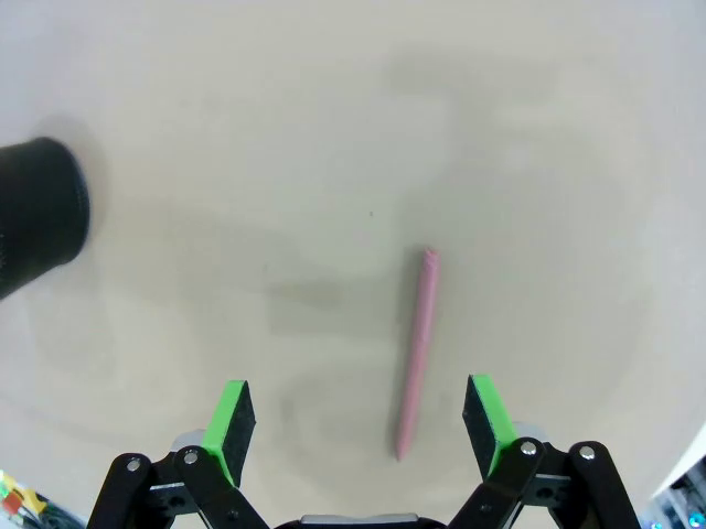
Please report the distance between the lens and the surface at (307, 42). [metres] 0.162
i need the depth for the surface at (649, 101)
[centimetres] 15.9
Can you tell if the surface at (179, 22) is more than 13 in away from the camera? nope
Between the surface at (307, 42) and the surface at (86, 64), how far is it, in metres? 0.126
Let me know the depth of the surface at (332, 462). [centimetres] 24.7
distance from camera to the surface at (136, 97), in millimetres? 172
